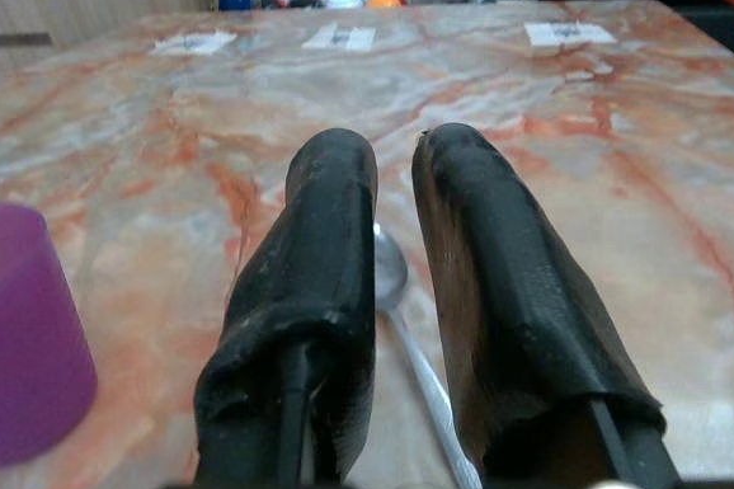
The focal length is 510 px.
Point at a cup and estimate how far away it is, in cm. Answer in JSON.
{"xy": [20, 321], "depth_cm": 17.6}
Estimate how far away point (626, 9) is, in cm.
78.3
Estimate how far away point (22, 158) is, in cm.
44.4
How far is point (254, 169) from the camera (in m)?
0.400
